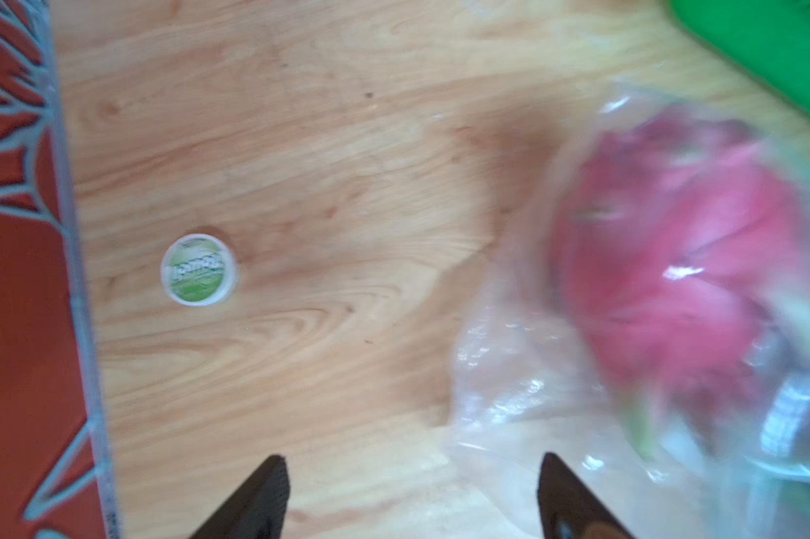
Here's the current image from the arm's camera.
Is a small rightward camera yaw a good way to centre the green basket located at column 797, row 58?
yes
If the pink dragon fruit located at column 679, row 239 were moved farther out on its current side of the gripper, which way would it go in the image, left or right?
right
